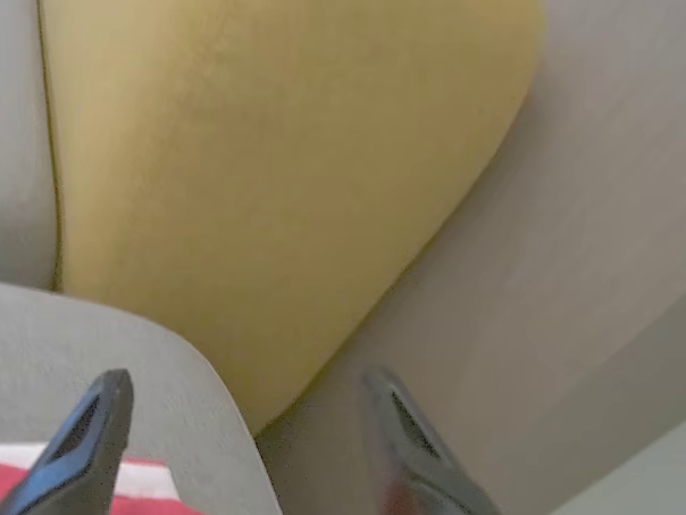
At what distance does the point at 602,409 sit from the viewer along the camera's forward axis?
52.1cm

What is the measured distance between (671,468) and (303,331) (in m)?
0.425

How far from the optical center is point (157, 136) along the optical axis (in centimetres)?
40.7

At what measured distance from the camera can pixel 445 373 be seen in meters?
0.544

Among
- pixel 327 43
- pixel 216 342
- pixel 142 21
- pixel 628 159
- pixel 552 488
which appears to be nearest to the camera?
pixel 327 43

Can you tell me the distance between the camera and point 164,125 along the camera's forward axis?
1.319 feet

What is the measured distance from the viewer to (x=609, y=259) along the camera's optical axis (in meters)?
0.471

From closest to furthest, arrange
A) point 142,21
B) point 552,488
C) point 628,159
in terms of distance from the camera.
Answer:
1. point 142,21
2. point 628,159
3. point 552,488

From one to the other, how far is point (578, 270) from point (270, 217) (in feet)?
0.812

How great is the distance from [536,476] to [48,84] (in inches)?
27.62

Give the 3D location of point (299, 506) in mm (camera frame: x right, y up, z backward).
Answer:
(-50, -303, -652)

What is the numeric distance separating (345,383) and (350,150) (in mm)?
279

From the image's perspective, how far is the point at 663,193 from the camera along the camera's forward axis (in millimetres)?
454

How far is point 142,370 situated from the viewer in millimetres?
340

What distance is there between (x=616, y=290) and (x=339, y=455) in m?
0.321

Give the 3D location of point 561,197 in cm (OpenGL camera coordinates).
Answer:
(17.5, 4.6, -50.7)

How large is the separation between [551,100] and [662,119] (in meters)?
0.093

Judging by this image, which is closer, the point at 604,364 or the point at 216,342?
the point at 604,364

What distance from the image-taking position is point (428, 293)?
57.2 cm

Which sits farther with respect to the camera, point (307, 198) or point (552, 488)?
point (552, 488)

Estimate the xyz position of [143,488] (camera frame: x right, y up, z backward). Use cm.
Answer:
(-8.8, -10.2, -22.8)

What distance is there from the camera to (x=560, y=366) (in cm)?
48.0

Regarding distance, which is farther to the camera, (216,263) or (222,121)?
(216,263)
